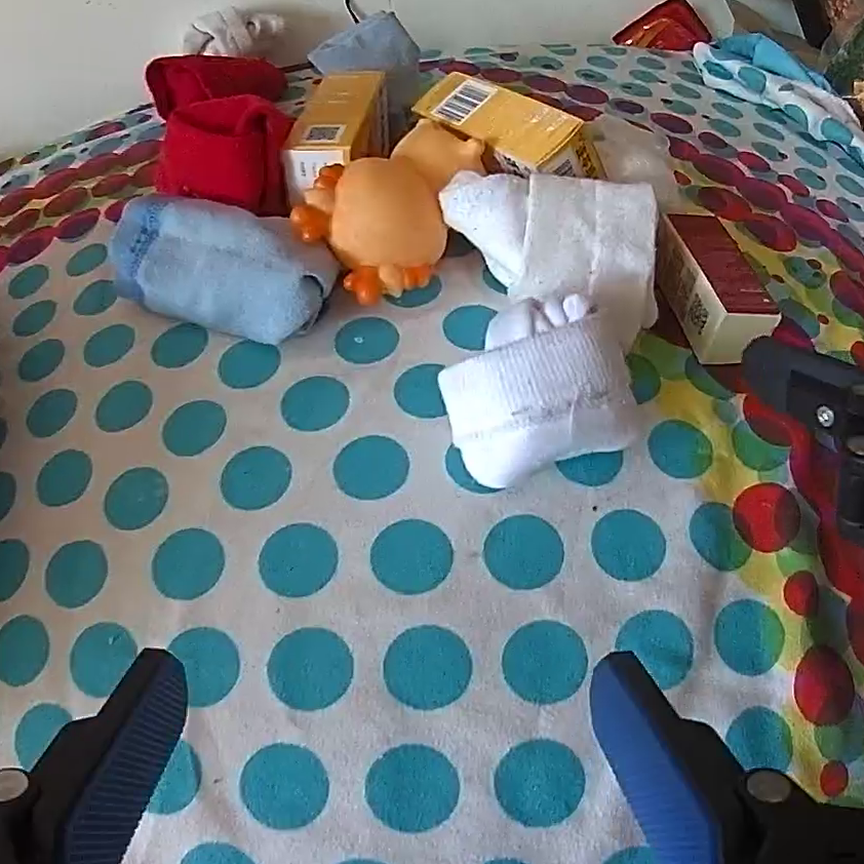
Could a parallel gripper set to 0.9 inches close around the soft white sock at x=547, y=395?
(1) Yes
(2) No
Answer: (2)
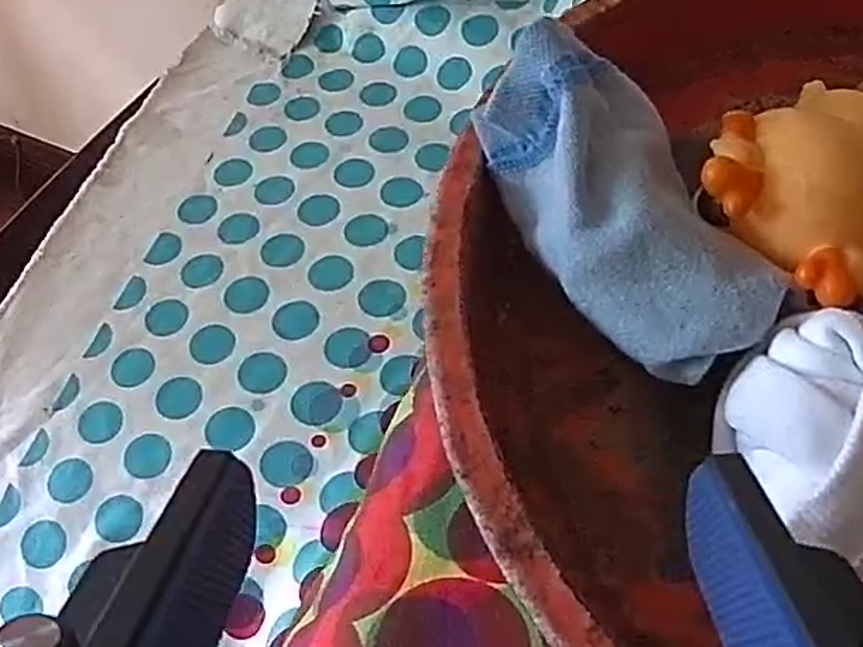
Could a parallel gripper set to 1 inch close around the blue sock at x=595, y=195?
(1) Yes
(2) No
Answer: (2)
